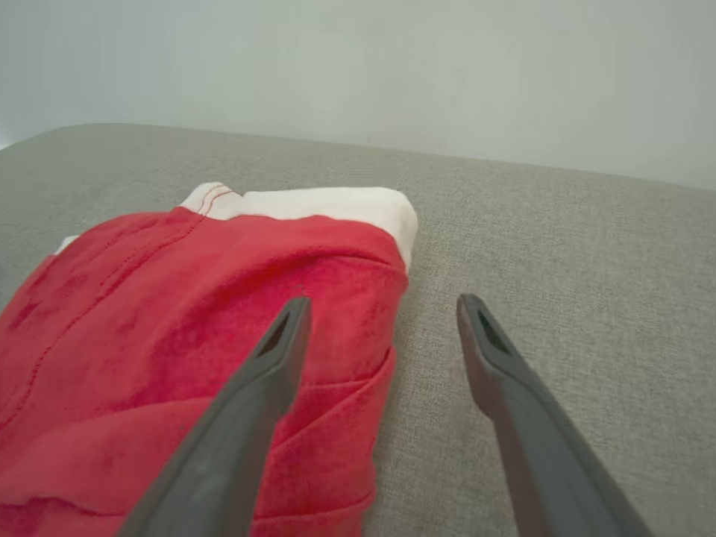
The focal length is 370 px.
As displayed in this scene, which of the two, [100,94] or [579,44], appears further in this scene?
[100,94]

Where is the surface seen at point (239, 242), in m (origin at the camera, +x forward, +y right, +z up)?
(0.158, -0.049, 0.011)

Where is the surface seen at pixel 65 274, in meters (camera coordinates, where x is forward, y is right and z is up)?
(0.172, -0.130, -0.003)

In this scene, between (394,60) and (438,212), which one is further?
(394,60)

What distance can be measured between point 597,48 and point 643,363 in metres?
0.387

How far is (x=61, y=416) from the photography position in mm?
132

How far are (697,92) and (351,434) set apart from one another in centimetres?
50.9

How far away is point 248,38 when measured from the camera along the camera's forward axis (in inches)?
21.39

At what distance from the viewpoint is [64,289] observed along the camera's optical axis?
16.6 cm

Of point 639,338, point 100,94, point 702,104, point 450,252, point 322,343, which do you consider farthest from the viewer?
point 100,94

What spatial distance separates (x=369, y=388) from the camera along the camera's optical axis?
12.0 cm

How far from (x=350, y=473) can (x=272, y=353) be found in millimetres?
52

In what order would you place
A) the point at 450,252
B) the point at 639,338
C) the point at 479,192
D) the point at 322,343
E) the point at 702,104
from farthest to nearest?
the point at 702,104 > the point at 479,192 > the point at 450,252 > the point at 639,338 > the point at 322,343

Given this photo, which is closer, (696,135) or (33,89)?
(696,135)

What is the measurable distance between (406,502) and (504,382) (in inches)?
3.20

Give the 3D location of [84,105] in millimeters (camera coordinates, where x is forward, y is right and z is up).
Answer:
(756, -520, 309)

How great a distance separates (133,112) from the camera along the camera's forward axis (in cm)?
71.5

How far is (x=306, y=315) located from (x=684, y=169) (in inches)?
20.65

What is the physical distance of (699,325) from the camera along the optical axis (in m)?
0.165

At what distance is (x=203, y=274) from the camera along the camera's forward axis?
151mm

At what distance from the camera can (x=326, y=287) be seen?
134mm

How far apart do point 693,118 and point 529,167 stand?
0.241 metres

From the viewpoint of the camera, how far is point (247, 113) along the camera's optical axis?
0.618 meters
